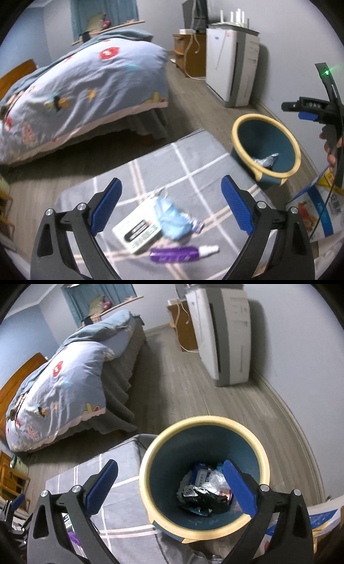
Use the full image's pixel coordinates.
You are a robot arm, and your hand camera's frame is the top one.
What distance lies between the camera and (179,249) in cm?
18.7

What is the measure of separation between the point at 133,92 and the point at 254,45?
2.668 feet

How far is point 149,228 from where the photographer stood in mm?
220

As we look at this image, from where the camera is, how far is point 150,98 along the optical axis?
40.5 centimetres

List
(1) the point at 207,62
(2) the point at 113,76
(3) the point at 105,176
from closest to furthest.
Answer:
(3) the point at 105,176 → (2) the point at 113,76 → (1) the point at 207,62

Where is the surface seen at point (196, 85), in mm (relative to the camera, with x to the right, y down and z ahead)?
(230, -543, 1172)

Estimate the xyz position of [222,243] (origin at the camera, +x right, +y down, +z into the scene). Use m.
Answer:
(0.103, 0.205, 0.196)

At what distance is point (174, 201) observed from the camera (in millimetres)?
276

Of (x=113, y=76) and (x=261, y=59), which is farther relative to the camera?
(x=261, y=59)

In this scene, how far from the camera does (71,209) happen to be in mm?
250

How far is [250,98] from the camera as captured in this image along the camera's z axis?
0.901 metres

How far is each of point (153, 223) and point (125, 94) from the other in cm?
37.4

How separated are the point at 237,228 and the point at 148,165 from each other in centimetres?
26.7

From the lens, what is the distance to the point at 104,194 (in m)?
0.082

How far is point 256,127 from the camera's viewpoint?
425 millimetres

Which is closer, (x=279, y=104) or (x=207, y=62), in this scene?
(x=279, y=104)

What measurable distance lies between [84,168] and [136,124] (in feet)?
1.372
